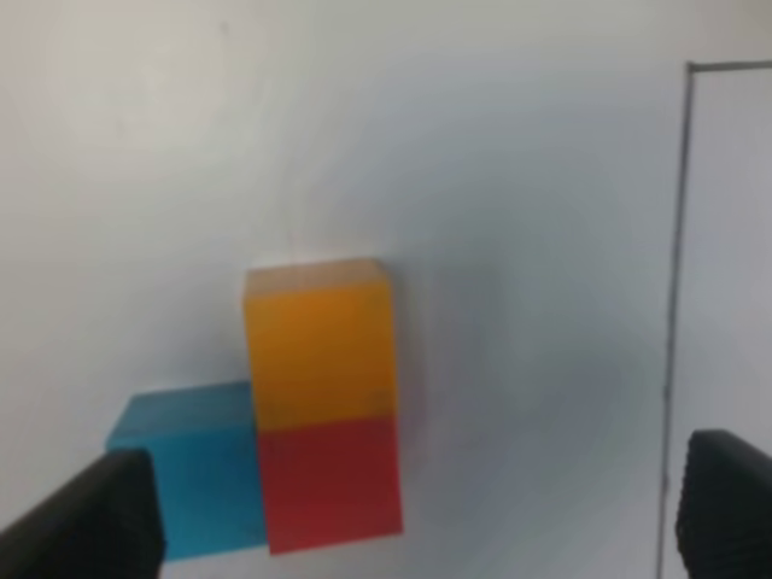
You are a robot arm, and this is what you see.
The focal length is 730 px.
Query: To drag the red block at 331,475 across to the orange block at 320,326, does it go up or down in the image?
A: down
B: up
Result: B
Query: Looking at this shot, are the fingertips on the right side of the red block at 331,475?
A: No
B: Yes
Result: B
Query: If the gripper wants to steer clear of the orange block at 320,326, which way should it move laterally?
A: left
B: right
Result: B
